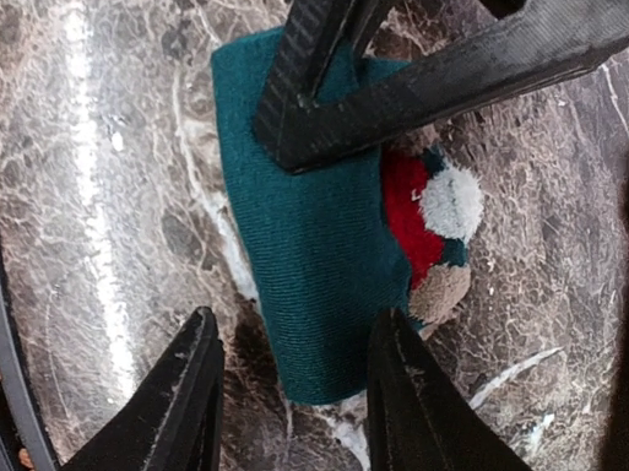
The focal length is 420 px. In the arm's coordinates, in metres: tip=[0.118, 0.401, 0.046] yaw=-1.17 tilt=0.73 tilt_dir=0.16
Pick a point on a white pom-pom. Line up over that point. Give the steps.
White pom-pom: at (453, 198)
Where the gripper would land: (288, 320)
Offset right in the image ≈ 0.053 m
Offset up in the image ≈ 0.028 m
Image right, in the arm's axes = (cos(yaw), sin(yaw)) = (cos(-1.17), sin(-1.17)) = (0.390, -0.921)
Image up, in the arm's axes = (-sin(yaw), cos(yaw)) = (0.921, 0.390)
Move = offset right * image right + offset up * image up = 0.053 * (0.390, -0.921) + 0.028 * (0.921, 0.390) = (0.046, -0.038) m
Target = tip + move = (0.118, 0.401) + (0.046, -0.038) = (0.164, 0.363) m
Distance to move = sqrt(0.046^2 + (-0.038)^2) = 0.060 m
Lined up to begin with (within 0.02 m)? 0.060 >= 0.02, so no
